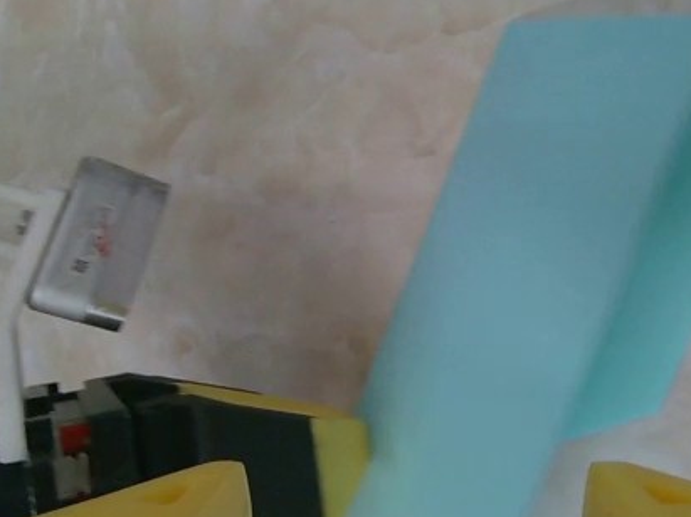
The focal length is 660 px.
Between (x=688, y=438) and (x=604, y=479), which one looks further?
(x=688, y=438)

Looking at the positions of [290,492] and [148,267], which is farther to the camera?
[148,267]

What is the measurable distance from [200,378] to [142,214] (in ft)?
0.447

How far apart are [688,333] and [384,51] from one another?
0.471ft

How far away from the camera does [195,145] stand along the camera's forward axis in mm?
299

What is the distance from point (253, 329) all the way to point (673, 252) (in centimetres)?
16.4

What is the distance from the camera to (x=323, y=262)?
0.256 metres

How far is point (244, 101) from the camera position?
11.14 inches

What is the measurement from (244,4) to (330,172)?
0.293ft

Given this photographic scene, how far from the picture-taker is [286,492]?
0.178 metres

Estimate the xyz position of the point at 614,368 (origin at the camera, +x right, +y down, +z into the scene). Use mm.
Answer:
(80, 33, 190)

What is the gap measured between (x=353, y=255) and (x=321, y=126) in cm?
5.3

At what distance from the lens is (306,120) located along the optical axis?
0.263 meters

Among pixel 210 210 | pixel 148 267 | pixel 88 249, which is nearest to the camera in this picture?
pixel 88 249

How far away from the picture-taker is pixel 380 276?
0.789ft

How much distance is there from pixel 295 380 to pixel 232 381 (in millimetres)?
33

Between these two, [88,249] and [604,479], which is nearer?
[604,479]

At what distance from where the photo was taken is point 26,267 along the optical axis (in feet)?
0.524

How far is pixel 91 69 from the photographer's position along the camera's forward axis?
345 millimetres

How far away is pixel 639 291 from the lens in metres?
0.187

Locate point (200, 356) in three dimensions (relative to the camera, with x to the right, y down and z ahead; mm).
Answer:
(-61, 42, 292)

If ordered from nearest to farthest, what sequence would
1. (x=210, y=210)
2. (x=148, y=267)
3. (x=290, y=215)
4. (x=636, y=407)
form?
(x=636, y=407)
(x=290, y=215)
(x=210, y=210)
(x=148, y=267)

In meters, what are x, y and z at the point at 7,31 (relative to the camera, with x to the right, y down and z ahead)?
(-0.191, -0.130, 0.392)
